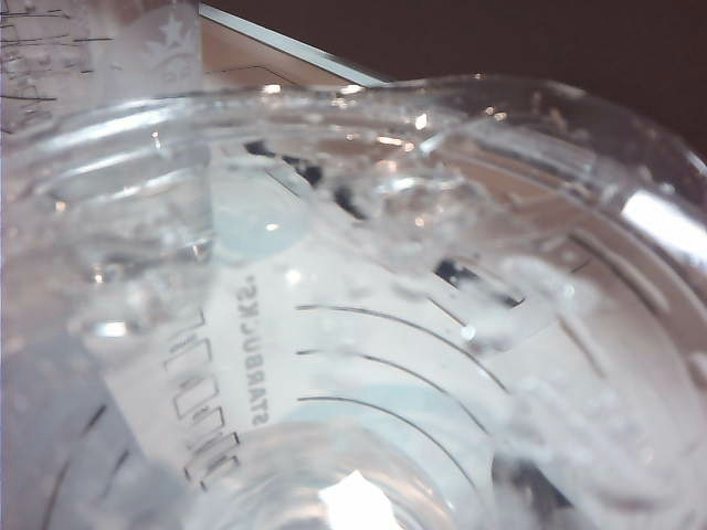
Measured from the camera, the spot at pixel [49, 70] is 15.4 cm away.
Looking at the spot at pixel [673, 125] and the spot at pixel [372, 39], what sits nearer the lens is the spot at pixel [673, 125].
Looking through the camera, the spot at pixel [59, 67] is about 15.4 cm away.
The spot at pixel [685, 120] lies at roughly 25.0 cm from the camera.
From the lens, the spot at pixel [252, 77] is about 46.7 cm away.
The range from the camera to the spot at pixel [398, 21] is 38.1 cm.
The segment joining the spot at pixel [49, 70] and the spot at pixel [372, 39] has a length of 30.5 cm.
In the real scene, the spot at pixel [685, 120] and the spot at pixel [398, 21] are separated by 21.7 cm, point to point.
